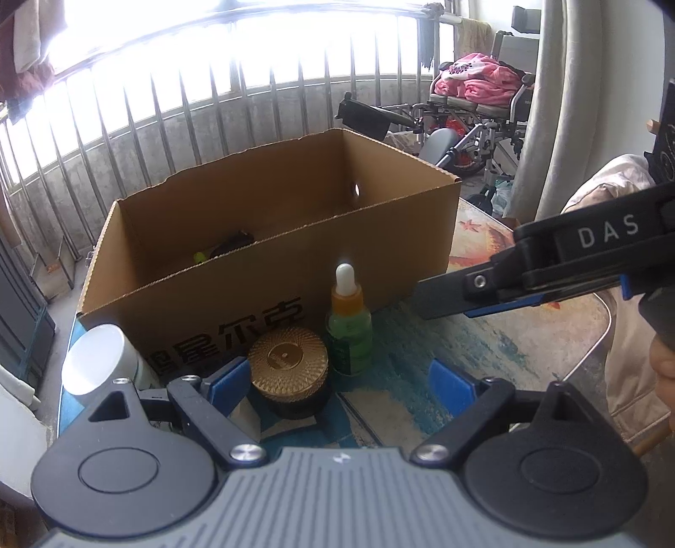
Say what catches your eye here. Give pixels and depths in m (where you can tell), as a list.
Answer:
- white-capped jar (100, 363): 0.128 m
- gold-lidded black jar (287, 363): 0.206 m
- green dropper bottle (349, 327): 0.211 m
- curtain (548, 106): 0.797 m
- wheelchair (476, 118)
- open cardboard box (379, 249): 0.245 m

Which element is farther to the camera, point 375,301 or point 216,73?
point 216,73

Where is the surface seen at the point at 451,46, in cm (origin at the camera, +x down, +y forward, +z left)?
(-155.6, 151.0, -72.2)

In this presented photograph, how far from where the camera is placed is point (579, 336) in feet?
0.822

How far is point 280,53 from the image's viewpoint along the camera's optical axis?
4.193 feet

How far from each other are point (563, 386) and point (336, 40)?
184.6 centimetres

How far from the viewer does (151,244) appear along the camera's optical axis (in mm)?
351

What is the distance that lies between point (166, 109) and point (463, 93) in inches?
55.84

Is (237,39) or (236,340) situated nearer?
(236,340)

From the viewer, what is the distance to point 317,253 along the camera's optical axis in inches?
8.47

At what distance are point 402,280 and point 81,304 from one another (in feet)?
0.863

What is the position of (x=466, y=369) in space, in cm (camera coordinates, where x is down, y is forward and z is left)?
(7.1, 24.3, -10.6)

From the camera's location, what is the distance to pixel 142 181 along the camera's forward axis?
1391 millimetres

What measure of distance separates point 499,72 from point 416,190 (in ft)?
3.720

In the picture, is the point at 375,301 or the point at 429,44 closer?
the point at 375,301

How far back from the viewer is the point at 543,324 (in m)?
0.268

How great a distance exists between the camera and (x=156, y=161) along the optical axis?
136.7 cm

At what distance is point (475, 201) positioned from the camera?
1167mm
